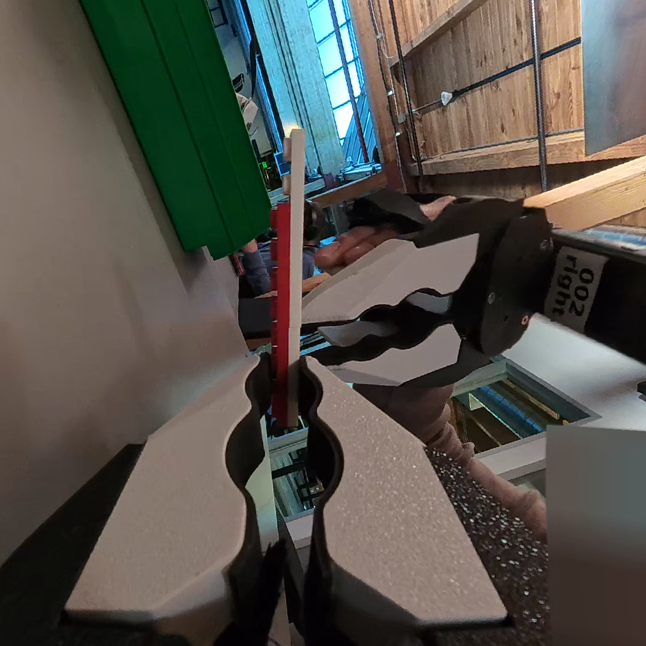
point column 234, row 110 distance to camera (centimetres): 45.4
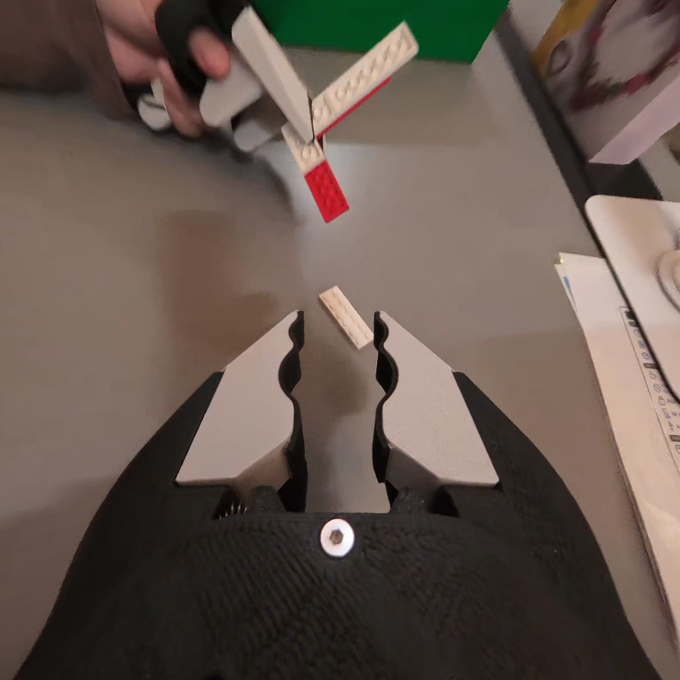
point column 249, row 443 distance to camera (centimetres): 7.1
